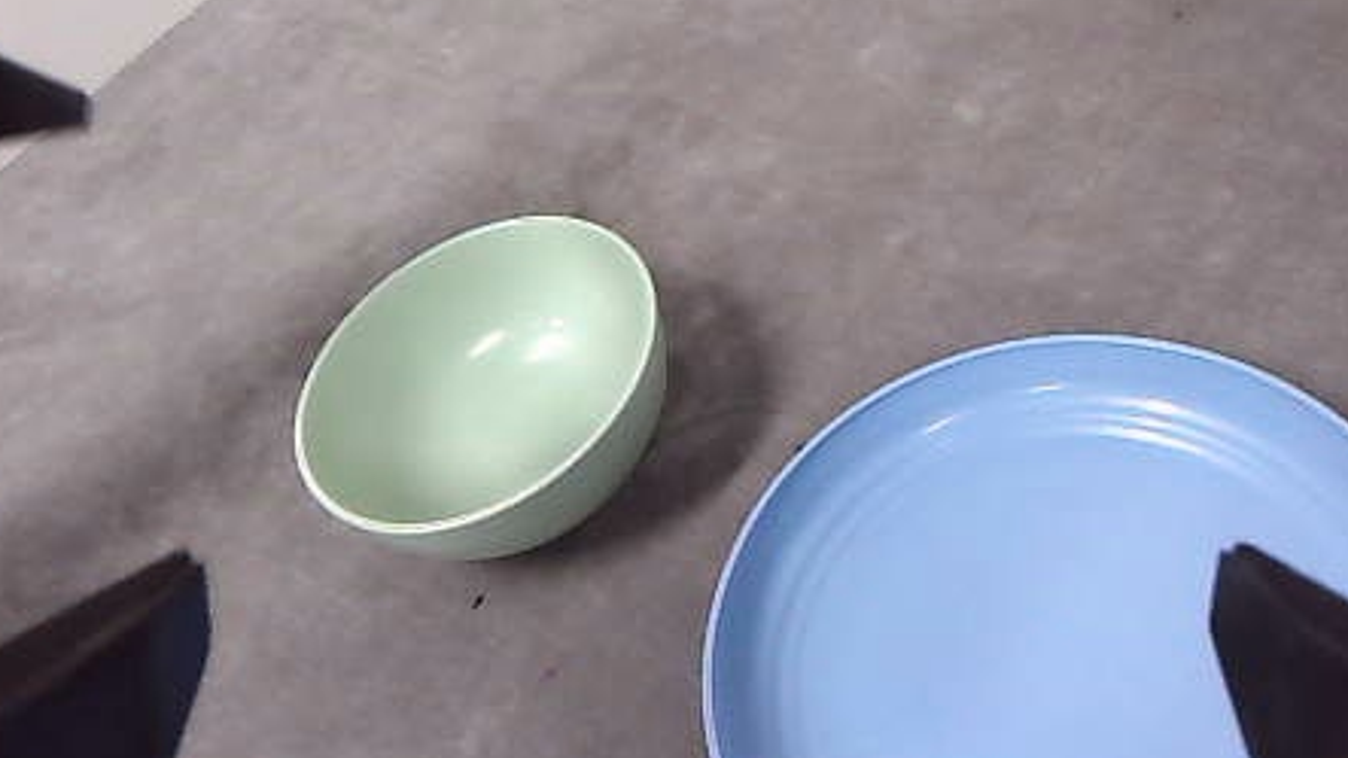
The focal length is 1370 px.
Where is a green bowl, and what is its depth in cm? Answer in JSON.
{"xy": [485, 397], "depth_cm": 52.6}
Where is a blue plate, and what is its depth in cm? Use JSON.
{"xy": [978, 756], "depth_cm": 37.3}
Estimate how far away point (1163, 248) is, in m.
0.476
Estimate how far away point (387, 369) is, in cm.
52.3
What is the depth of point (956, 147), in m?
0.542
